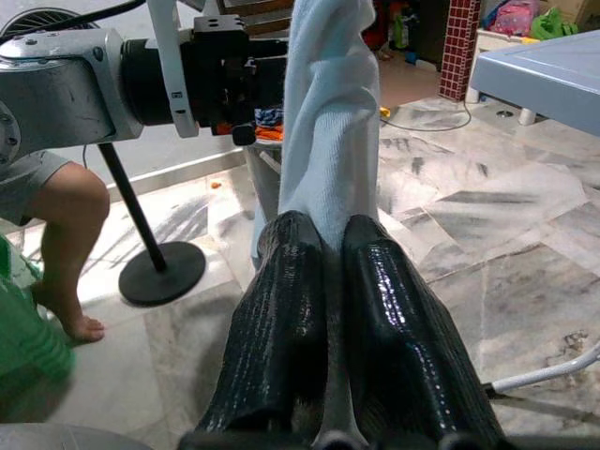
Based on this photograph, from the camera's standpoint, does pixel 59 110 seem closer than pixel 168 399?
Yes

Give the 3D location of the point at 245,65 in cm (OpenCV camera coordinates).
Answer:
(-3.2, -9.3, 22.5)

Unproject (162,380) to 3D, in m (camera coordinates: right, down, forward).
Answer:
(-0.363, 0.423, 1.016)

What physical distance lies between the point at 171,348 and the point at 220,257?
14.86 inches

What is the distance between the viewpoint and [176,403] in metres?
0.962

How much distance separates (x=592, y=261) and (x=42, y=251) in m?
1.597

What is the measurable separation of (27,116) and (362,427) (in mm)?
234

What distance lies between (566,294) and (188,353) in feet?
3.602

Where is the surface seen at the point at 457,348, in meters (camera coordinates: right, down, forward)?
(0.025, 0.020, 0.061)

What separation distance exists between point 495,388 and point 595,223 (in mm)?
828

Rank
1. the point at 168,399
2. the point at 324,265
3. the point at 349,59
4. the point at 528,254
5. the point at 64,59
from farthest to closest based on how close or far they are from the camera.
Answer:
the point at 528,254 > the point at 168,399 > the point at 64,59 > the point at 349,59 > the point at 324,265

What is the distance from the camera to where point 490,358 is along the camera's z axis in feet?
3.177

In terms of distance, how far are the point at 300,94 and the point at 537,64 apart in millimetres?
516

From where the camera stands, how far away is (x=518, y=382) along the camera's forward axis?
0.867 m

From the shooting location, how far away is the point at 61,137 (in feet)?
0.731

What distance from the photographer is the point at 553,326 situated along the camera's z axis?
102.4 cm

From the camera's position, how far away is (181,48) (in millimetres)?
210

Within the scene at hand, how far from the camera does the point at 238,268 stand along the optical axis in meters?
1.319

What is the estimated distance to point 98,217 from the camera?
937 mm

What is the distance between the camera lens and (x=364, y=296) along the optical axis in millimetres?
66

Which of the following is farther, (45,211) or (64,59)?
(45,211)

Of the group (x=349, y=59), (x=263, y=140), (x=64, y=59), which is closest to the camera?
(x=349, y=59)

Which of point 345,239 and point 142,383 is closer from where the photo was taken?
point 345,239
